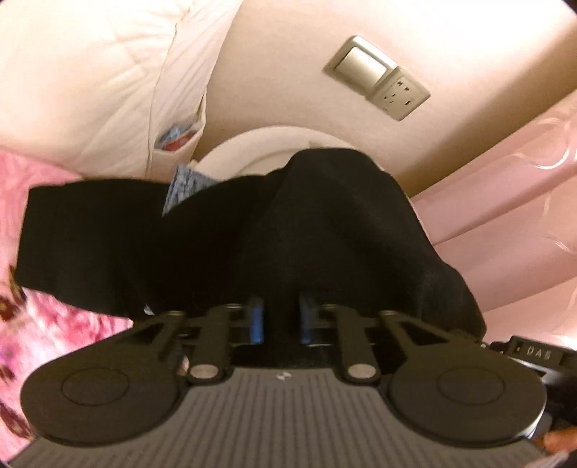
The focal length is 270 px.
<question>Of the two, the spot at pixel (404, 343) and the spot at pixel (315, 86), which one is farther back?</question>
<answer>the spot at pixel (315, 86)</answer>
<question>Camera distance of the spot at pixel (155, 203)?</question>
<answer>0.273 m</answer>
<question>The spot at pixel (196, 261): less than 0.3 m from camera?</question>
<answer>yep</answer>
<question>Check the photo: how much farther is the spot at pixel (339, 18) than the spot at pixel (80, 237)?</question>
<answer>0.078 m</answer>
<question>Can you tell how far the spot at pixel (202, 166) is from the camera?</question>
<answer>0.337 m</answer>
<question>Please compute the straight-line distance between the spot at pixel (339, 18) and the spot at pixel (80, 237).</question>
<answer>0.453 m</answer>
